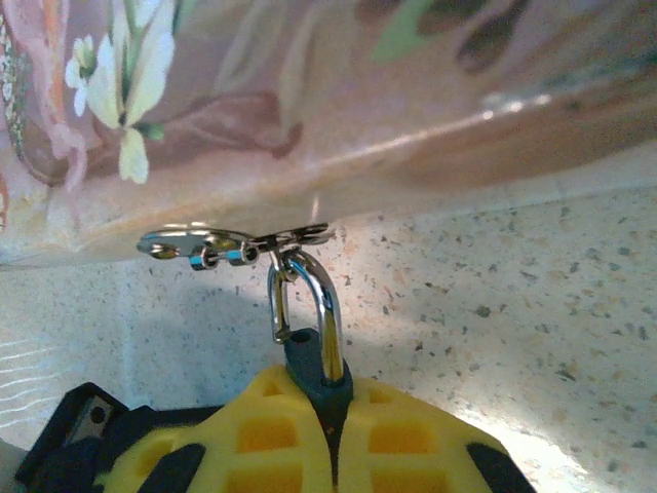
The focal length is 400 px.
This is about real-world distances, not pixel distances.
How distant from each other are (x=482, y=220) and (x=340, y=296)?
0.180 feet

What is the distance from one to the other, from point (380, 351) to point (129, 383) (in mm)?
181

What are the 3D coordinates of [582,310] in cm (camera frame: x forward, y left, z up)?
(9.6, -6.1, -1.4)

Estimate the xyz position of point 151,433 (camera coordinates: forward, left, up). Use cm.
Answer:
(11.8, 5.3, -5.5)

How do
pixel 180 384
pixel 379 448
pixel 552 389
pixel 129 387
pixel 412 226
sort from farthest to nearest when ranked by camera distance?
pixel 129 387 → pixel 180 384 → pixel 412 226 → pixel 552 389 → pixel 379 448

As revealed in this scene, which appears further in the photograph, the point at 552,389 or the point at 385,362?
the point at 385,362

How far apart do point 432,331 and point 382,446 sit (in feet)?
0.18

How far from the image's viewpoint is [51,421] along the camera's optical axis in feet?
0.45

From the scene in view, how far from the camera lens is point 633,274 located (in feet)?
0.29

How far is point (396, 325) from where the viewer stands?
0.13 m

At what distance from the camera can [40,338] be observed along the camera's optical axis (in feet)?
1.11

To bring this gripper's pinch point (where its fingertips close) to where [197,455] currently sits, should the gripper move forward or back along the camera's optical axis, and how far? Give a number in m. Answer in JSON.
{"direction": "back", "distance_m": 0.032}

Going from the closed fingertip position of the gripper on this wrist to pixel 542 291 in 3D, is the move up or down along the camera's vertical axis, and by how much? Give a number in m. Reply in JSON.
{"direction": "up", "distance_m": 0.024}

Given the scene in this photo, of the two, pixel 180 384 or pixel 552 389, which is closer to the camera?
pixel 552 389

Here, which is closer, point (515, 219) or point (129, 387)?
point (515, 219)

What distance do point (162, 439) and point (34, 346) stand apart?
1.040 ft

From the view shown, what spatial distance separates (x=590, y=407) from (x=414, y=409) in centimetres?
5.2

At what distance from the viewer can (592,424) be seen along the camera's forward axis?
0.10 m

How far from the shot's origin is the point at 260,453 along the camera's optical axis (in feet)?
0.20

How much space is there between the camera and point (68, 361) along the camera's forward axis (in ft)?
0.99

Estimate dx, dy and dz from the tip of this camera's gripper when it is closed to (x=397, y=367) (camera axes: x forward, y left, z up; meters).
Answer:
(0.035, -0.020, -0.002)

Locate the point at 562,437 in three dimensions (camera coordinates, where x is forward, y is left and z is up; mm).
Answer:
(100, -58, -47)

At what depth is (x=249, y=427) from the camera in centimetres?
7.1

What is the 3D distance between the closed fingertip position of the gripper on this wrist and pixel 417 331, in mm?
41

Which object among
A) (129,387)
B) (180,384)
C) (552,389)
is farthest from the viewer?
(129,387)

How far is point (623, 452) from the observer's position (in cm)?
9.2
